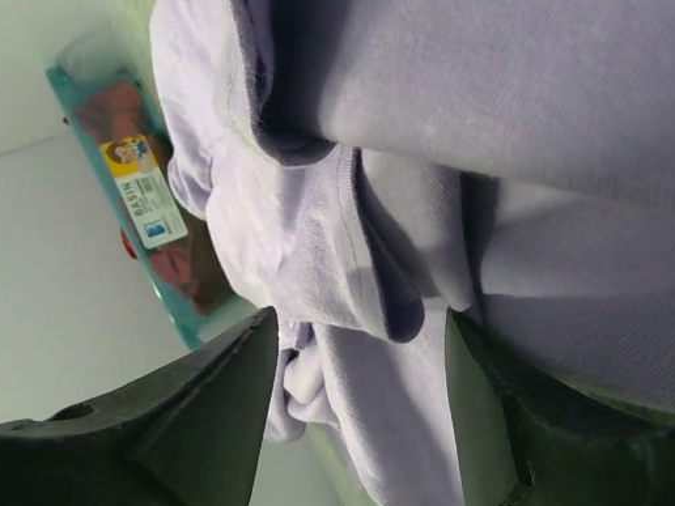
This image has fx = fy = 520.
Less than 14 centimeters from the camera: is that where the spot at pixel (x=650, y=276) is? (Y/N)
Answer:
Y
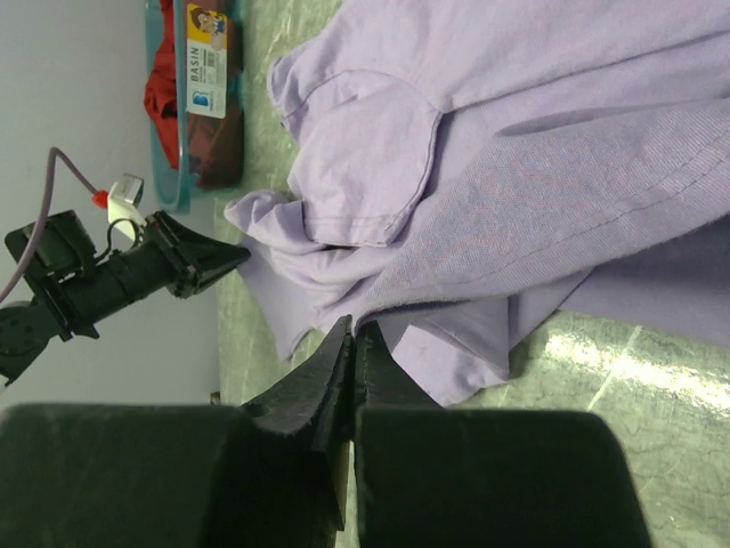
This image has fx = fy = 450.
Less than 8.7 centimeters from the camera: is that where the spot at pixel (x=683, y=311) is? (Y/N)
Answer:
N
